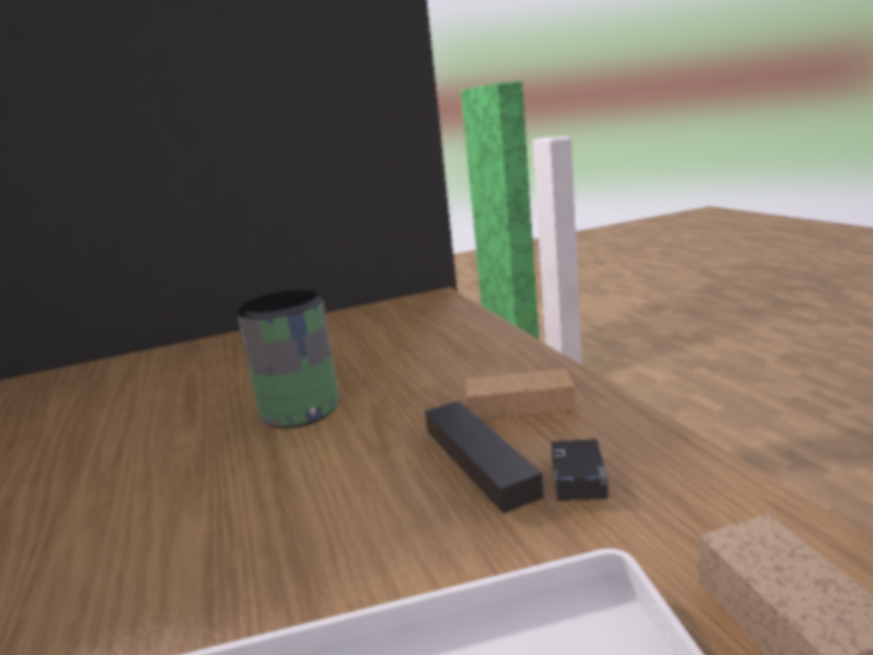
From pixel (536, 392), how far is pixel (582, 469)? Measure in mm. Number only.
115
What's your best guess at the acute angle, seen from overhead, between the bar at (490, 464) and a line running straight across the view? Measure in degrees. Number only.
67
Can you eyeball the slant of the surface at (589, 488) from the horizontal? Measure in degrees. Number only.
89
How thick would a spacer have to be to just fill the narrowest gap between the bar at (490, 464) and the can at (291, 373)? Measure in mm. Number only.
101
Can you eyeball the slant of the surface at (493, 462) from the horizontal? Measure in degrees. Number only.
0
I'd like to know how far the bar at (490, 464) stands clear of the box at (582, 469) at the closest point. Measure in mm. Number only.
9
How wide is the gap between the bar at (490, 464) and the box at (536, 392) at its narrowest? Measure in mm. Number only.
5
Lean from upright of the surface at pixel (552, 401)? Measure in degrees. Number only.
0
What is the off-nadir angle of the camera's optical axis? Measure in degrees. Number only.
71
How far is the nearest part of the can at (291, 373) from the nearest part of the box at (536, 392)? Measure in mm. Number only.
122
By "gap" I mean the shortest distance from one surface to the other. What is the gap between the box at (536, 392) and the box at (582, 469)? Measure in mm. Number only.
73
